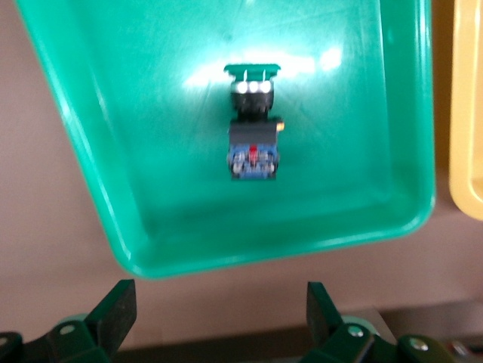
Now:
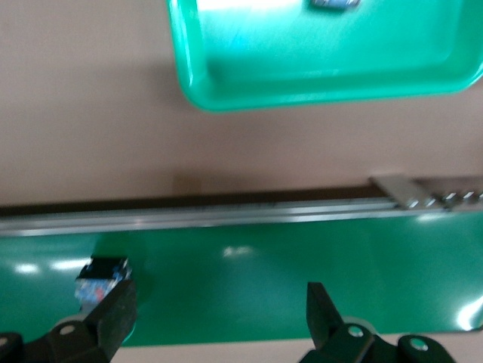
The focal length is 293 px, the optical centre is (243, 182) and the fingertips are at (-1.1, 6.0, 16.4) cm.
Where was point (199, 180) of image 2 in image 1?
[159, 331]
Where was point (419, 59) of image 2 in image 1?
[361, 200]
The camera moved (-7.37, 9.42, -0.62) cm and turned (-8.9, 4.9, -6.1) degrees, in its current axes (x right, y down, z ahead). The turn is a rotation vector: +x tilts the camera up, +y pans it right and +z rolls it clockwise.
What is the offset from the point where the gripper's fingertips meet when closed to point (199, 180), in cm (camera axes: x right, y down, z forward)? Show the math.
Same point in image 1: (159, 331)
Lens distortion: small
Without the rotation = (159, 331) rotated by (8.9, -4.9, 6.1) degrees = (125, 271)
Shift in y = 271 - 180 = 91 px
Pixels from centre = 271 - 182 = 89 px
Depth = (focal length × move down - pixels from centre × move ahead) / shift = (293 × 9.42 - 89 × (-0.62)) / 91 = (2760.06 - (-55.18)) / 91 = 2815.24 / 91 = 30.9 cm
Right of the camera = (x - centre x) × depth / focal length = (199 - 243) × 30.9 / 293 = -4.6 cm
Down from the camera = (y - centre y) × depth / focal length = (180 - 182) × 30.9 / 293 = -0.2 cm
Offset = (right, down, depth) - fingertips = (-4.6, -0.2, 30.9) - (-1.1, 6.0, 16.4) = (-3.5, -6.2, 14.5) cm
Would the fingertips close on that exact spot? no
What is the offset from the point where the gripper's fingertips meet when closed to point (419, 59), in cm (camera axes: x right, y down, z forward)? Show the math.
Same point in image 1: (361, 200)
Lens distortion: small
Without the rotation = (361, 200) rotated by (8.9, -4.9, 6.1) degrees = (333, 165)
Shift in y = 165 - 59 = 106 px
Pixels from centre = 165 - 182 = -17 px
Depth = (focal length × move down - pixels from centre × move ahead) / shift = (293 × 9.42 - (-17) × (-0.62)) / 106 = (2760.06 - 10.54) / 106 = 2749.52 / 106 = 25.9 cm
Right of the camera ≈ 15.8 cm
Down from the camera ≈ -11.0 cm
Offset = (right, down, depth) - fingertips = (15.8, -11.0, 25.9) - (-1.1, 6.0, 16.4) = (16.9, -17.0, 9.5) cm
Would the fingertips close on that exact spot? no
